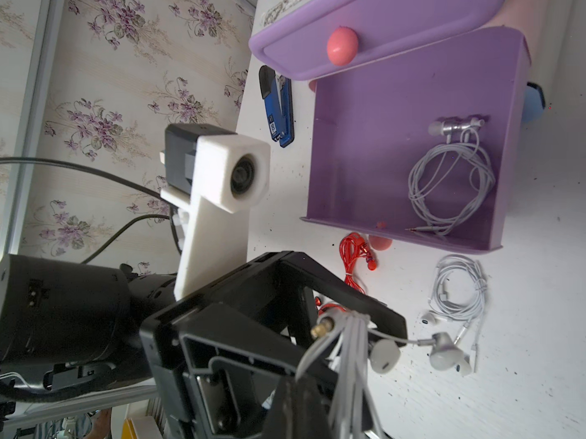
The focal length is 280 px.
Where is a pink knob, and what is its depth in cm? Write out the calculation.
Pixel: (341, 45)
Endpoints: (327, 46), (358, 46)
Span in pixels = 358 - 327 = 31 px
Physical span ≈ 2.3 cm
Depth = focal length × physical span / span in pixels = 280 × 2.3 / 31 = 20.8 cm
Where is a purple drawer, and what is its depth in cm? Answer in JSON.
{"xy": [380, 102], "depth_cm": 30.9}
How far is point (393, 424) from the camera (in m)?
0.331
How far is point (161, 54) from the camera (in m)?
0.650
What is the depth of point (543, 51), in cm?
22.4
